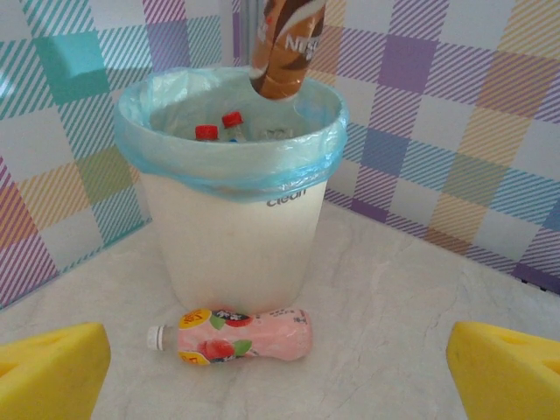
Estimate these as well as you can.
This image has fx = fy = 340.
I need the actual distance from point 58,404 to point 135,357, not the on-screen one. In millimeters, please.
It comes to 434 mm.
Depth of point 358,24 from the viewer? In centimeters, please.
Roughly 62.8 cm.
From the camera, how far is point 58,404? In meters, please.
Point 58,404 sits about 0.073 m away.
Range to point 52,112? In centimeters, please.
Close to 48.4 cm.
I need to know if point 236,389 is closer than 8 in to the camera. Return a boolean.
false
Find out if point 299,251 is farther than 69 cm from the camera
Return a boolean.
false
